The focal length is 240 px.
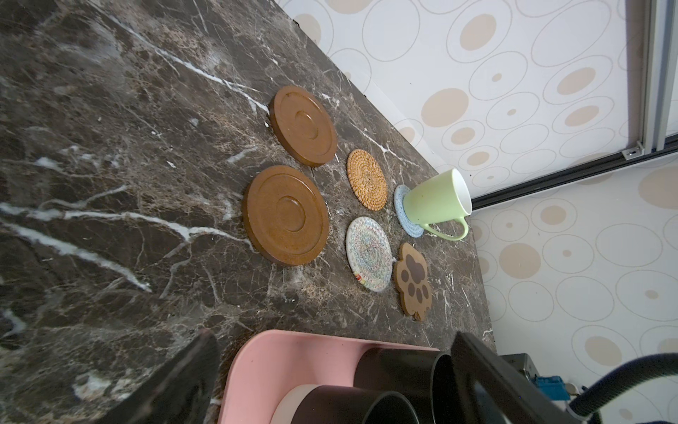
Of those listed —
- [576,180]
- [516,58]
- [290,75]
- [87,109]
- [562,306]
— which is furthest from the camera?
[576,180]

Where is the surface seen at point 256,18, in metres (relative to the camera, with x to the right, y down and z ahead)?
(-0.112, -0.254, 0.332)

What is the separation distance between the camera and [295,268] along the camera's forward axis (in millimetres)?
267

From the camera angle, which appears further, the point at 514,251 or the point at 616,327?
the point at 514,251

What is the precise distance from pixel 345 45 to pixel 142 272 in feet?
1.574

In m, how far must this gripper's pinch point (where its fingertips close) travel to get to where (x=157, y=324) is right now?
0.152

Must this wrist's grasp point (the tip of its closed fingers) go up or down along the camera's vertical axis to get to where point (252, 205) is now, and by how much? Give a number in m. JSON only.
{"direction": "up", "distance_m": 0.057}

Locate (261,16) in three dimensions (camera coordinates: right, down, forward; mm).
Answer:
(-107, -264, 341)

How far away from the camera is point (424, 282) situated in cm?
45.0

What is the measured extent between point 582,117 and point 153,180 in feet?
2.760

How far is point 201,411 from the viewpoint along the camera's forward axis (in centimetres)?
8.3

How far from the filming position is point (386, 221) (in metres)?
0.425

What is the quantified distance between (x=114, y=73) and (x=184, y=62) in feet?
0.214

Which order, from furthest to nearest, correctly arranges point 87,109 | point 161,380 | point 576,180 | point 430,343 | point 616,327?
point 576,180 > point 616,327 > point 430,343 > point 87,109 > point 161,380

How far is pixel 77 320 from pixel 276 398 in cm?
15.6

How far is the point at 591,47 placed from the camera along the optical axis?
0.439 meters

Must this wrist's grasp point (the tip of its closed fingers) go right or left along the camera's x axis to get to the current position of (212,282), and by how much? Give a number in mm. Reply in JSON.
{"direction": "left", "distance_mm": 106}

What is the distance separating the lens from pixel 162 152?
20.4 centimetres

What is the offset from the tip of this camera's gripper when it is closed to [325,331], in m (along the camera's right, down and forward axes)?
(-0.011, 0.077, 0.177)

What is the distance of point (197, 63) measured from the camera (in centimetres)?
25.0

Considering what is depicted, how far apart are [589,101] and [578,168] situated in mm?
235

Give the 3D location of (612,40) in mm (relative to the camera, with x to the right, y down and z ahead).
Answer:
(498, -290, 427)

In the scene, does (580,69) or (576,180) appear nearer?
(580,69)

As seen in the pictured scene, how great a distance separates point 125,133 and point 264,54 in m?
0.208

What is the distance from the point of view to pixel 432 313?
0.452 meters

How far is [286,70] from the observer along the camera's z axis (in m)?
0.347

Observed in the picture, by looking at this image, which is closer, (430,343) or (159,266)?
(159,266)
